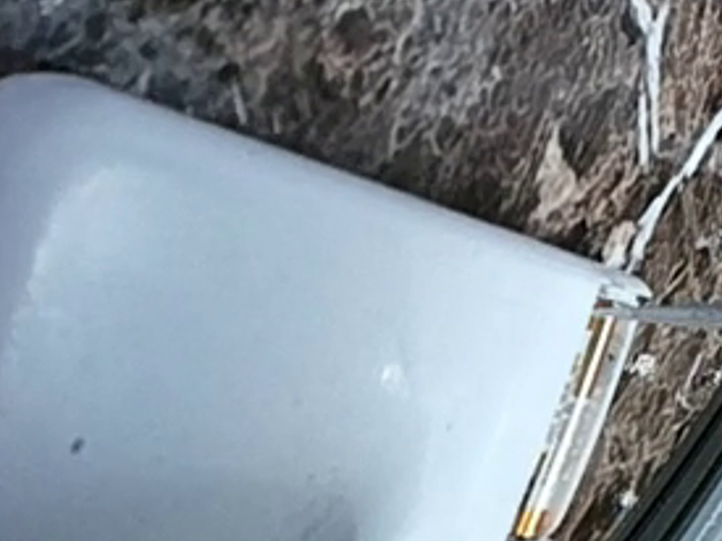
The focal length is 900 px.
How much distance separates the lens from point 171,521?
0.261 feet

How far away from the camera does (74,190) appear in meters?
0.063

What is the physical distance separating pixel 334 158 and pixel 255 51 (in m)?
0.019

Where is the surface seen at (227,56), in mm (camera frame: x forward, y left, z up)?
(91, 14, 22)

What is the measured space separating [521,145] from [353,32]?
4.4cm

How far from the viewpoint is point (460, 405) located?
0.374 ft

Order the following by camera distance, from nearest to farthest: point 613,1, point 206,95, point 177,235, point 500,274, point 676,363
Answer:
point 177,235 < point 206,95 < point 500,274 < point 613,1 < point 676,363

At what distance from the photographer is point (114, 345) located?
69 millimetres

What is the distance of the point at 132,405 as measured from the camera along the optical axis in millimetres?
72

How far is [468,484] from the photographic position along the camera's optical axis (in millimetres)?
124

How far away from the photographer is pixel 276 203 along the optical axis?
0.078 metres

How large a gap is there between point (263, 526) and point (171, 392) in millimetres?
23

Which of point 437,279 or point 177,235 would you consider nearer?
point 177,235

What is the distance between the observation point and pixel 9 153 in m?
0.061

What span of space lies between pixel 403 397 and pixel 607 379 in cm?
7.3

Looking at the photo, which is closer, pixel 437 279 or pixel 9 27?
pixel 9 27

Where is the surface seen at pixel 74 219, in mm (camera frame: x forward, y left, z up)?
(63, 21, 4)

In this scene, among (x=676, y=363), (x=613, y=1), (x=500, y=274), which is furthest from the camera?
(x=676, y=363)

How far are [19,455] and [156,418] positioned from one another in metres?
0.013

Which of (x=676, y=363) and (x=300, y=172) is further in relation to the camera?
(x=676, y=363)

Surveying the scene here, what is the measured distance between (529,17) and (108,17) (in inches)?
2.83

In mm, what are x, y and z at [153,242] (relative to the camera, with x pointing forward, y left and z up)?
(69, 16, 2)

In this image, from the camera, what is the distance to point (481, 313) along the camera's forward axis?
112mm
